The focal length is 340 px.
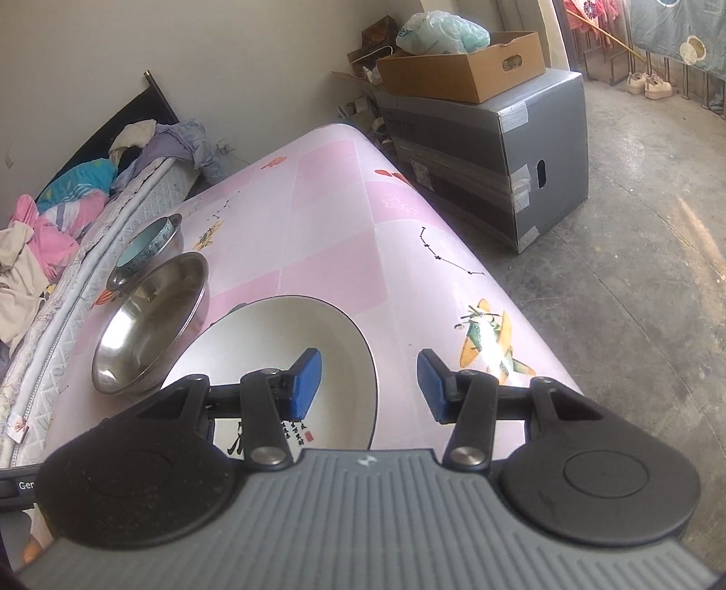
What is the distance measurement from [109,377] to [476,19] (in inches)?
61.89

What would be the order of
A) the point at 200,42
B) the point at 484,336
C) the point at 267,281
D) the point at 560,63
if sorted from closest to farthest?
the point at 484,336 < the point at 267,281 < the point at 560,63 < the point at 200,42

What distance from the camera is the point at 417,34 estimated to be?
77.2cm

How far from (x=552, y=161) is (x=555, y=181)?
0.066 meters

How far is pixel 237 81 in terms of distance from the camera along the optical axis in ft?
5.289

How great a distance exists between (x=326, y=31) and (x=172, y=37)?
0.908 meters

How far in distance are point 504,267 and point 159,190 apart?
1.424 meters

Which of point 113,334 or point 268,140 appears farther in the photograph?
point 268,140

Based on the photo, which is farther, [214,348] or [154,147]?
[154,147]

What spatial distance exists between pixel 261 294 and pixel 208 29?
6.299 ft

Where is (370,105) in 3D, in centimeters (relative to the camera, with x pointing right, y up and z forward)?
(1.5, 87.1, 157.2)

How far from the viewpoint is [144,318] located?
1.214ft

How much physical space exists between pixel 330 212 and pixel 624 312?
0.694 metres

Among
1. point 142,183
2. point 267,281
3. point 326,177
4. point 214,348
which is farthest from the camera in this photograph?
point 142,183

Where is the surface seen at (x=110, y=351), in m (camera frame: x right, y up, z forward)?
(-0.318, -0.094, 0.326)

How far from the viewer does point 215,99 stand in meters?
1.646

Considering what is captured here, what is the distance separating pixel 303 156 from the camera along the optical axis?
556 millimetres

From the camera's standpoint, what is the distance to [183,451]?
5.2 cm

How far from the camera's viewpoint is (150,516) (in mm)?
34

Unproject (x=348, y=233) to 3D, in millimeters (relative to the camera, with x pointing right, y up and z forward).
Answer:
(-18, 42, 330)

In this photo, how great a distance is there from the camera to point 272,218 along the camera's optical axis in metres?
0.427

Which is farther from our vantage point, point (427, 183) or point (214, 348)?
point (427, 183)

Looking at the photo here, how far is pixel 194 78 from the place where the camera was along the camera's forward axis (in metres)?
1.532
